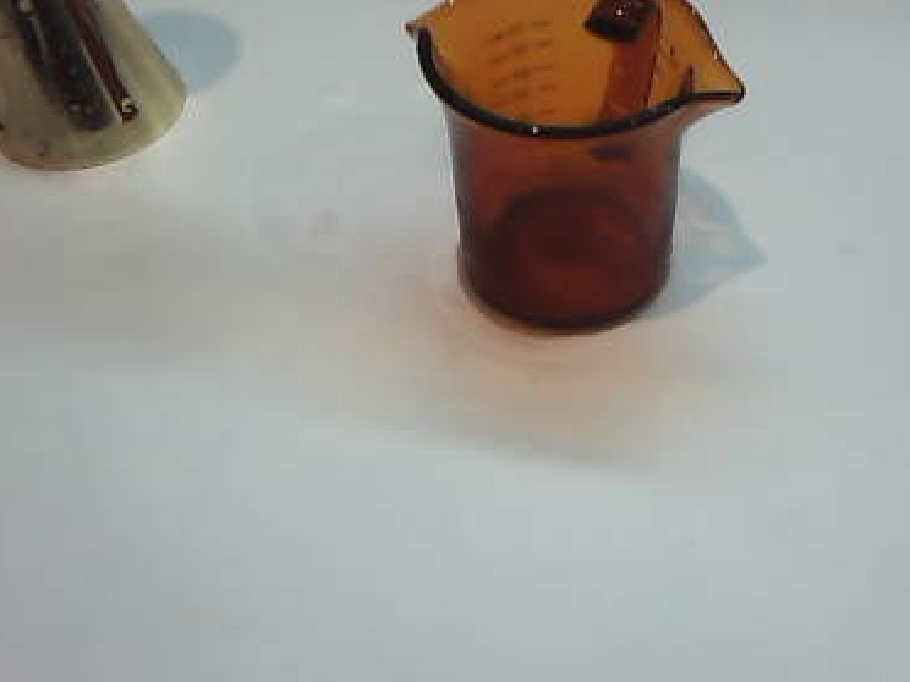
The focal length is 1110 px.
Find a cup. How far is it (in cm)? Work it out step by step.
Position in the image: (568, 147)
Edge pixels: (453, 172), (706, 116)
Size in pixels = √((706 - 453)² + (172 - 116)²) = 259 px
Real size ≈ 5.3 cm
Distance = focal length · real size / size in pixels = 1110 · 5.3 / 259 = 22.7 cm
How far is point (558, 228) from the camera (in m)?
0.230
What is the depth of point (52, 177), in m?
0.291
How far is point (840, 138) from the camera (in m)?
0.297
